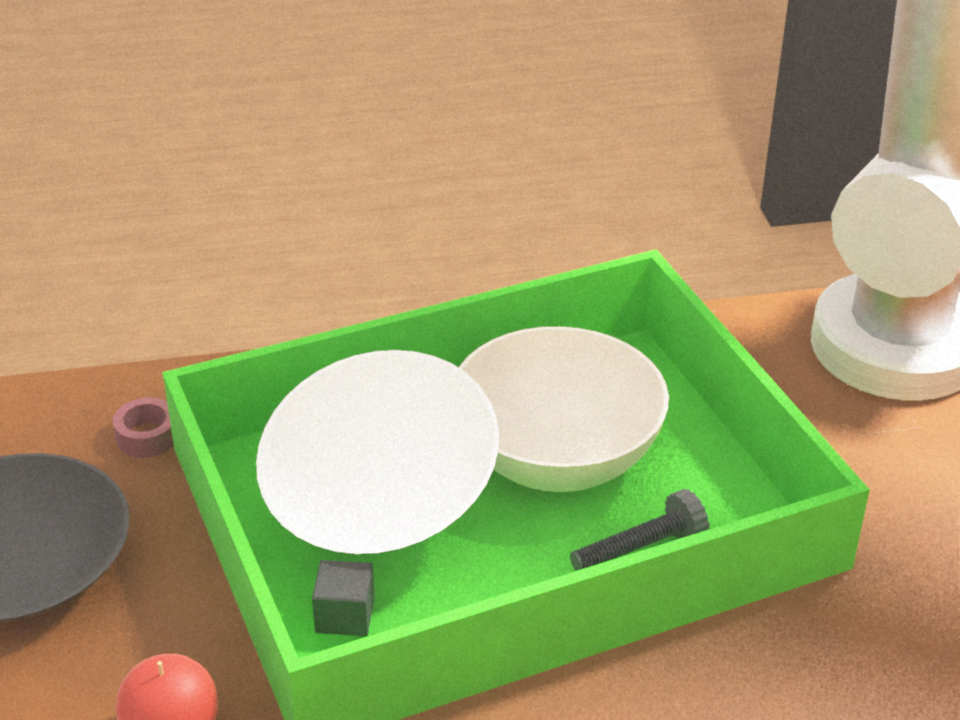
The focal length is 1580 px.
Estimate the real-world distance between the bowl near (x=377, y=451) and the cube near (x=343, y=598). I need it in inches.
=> 5.3
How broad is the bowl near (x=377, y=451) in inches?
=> 6.6
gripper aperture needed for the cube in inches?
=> 1.5
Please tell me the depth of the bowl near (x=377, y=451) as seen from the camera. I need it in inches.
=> 43.9
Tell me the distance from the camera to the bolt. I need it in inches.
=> 42.8
